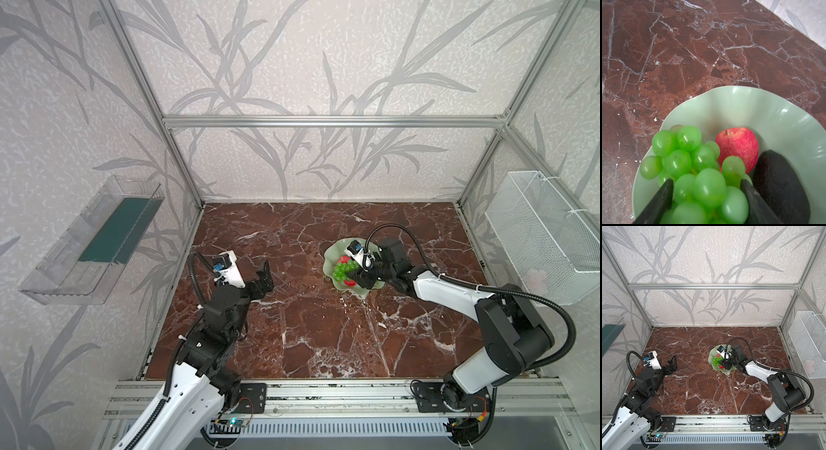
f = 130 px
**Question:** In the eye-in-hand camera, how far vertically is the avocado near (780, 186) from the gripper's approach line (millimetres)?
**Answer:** down by 39

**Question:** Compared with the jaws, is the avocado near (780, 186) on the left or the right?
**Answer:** right

